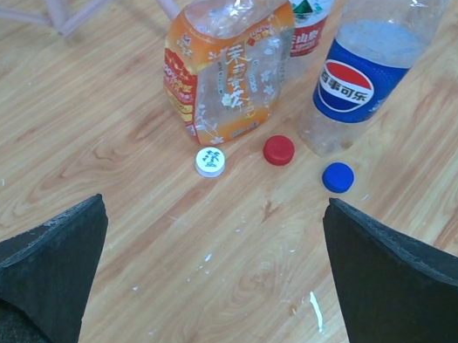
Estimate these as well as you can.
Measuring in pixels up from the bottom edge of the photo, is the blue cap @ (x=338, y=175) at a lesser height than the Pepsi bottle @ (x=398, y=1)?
yes
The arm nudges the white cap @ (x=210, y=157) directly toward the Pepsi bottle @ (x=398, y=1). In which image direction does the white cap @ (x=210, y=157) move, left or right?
right
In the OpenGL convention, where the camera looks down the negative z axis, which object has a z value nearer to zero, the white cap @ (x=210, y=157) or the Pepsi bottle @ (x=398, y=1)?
the Pepsi bottle
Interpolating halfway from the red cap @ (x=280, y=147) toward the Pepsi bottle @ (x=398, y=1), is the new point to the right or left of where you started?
right
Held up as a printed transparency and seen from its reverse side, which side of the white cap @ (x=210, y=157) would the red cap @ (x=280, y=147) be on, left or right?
left
